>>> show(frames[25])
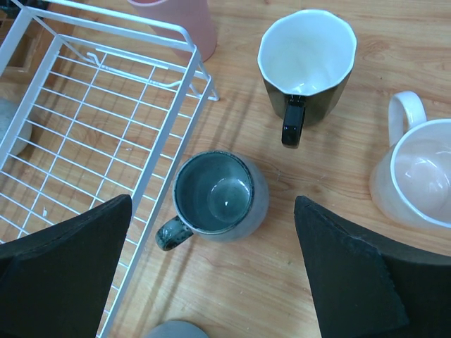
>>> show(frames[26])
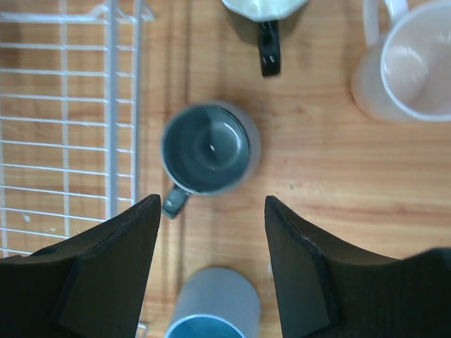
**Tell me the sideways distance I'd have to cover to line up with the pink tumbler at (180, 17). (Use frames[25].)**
The lateral move that lines the hand up with the pink tumbler at (180, 17) is 41 mm left.

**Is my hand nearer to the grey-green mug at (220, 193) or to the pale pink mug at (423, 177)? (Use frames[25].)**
Between the pale pink mug at (423, 177) and the grey-green mug at (220, 193), the end-of-arm tool is nearest to the grey-green mug.

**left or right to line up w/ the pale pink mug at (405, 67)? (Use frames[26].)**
To grasp the pale pink mug at (405, 67), the jaws have to slide right.

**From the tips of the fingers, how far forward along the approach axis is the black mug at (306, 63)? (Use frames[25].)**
Depth-wise, along the approach, the black mug at (306, 63) lies in front of the fingers by 203 mm.

